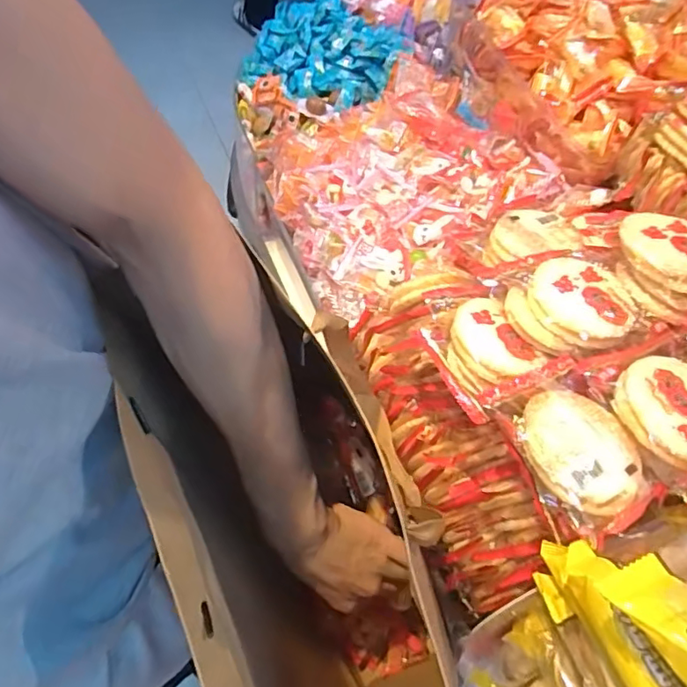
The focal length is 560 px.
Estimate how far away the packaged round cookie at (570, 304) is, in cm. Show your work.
Endpoints: (503, 310), (635, 310)
True span ≈ 9.3 cm
Apparent span = 635 − 503 = 132 px
Distance from the camera = focal length × true span / apparent span = 560 × 9.3 / 132 = 39.5 cm
